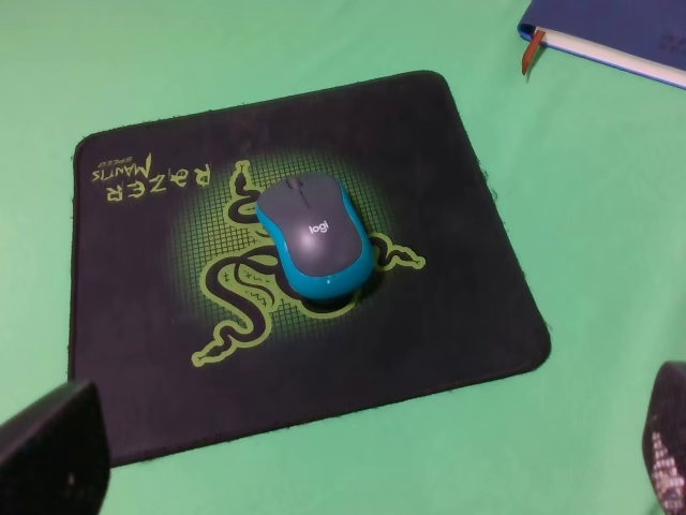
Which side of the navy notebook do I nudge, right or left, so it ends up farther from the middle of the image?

left

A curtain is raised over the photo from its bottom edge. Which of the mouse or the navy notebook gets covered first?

the mouse

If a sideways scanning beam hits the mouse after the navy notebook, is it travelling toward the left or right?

left

